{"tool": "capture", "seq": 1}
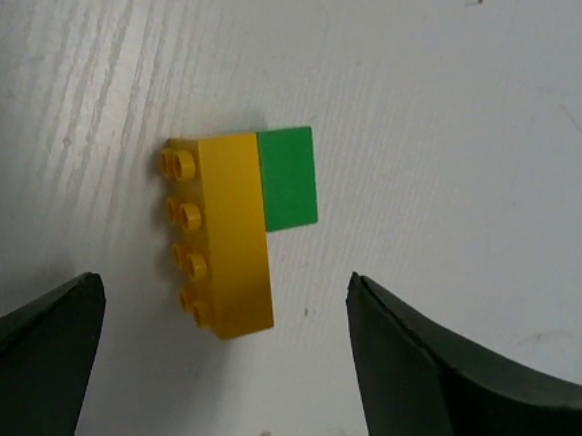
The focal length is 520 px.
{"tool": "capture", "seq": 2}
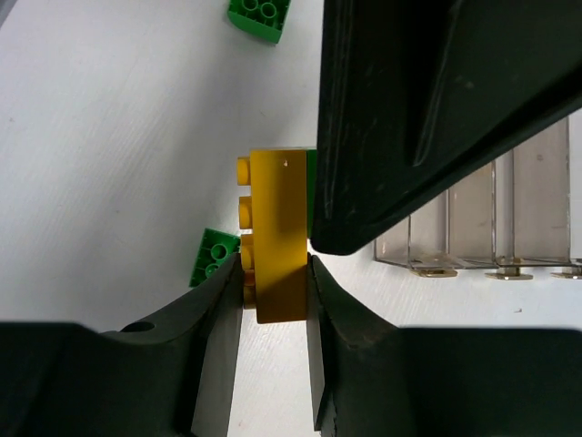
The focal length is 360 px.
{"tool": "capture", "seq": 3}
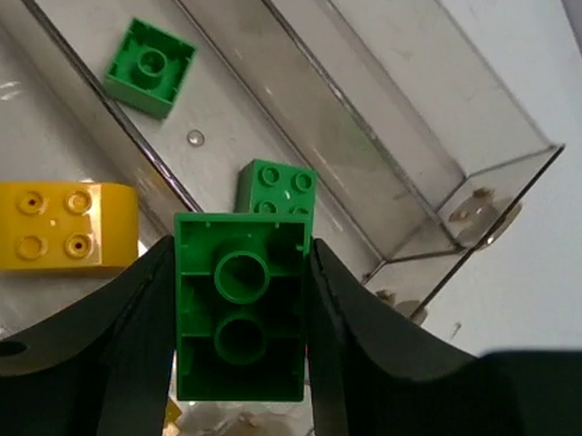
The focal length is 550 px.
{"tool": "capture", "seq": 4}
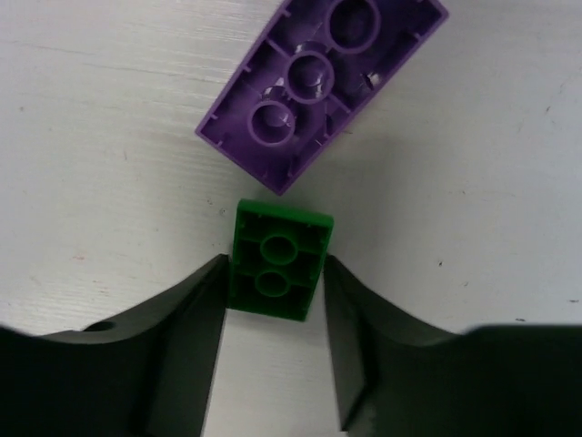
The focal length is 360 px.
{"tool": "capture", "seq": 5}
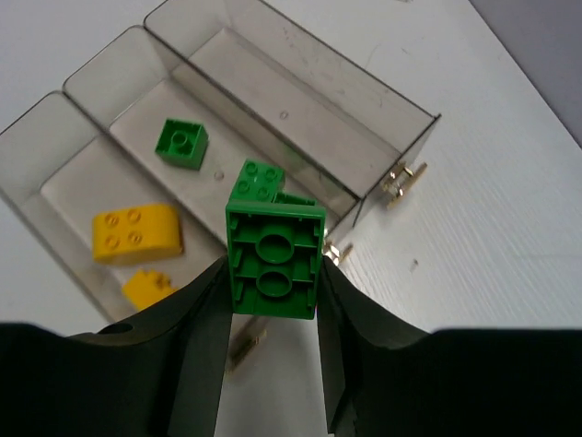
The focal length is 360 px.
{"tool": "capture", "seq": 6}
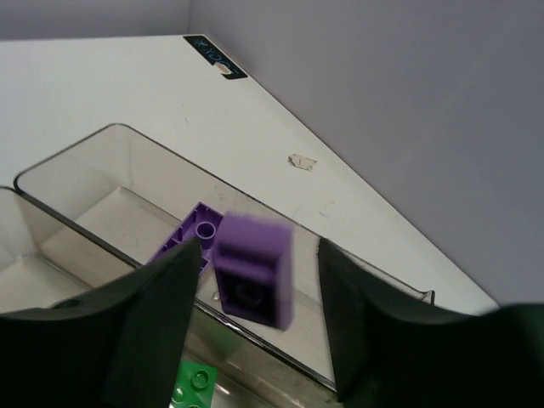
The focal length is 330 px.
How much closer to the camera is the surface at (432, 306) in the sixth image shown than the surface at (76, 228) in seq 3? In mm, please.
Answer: 118 mm
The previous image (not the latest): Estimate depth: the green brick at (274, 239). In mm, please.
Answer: 133 mm
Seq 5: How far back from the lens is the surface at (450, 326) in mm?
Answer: 257 mm
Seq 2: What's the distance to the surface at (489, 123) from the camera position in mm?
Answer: 80 mm
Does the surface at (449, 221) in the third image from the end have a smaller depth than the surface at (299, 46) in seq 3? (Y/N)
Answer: Y
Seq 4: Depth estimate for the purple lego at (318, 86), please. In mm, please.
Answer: 93 mm
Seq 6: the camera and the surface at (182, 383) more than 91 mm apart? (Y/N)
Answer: Y
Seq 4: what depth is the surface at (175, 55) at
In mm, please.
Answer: 111 mm
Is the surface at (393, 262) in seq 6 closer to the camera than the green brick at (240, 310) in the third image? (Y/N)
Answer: N
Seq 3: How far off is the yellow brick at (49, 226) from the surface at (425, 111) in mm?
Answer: 210 mm
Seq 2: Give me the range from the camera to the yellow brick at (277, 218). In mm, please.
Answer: 123 mm
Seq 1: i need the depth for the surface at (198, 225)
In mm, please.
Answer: 157 mm
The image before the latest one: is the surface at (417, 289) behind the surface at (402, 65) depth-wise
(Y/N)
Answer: N
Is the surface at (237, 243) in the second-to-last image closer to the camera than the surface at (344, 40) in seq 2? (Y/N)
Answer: N
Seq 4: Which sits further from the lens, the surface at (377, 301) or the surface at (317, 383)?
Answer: The surface at (317, 383)
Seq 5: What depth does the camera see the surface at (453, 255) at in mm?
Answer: 272 mm
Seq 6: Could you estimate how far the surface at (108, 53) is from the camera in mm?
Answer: 374 mm
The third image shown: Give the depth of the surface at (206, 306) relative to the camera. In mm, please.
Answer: 133 mm
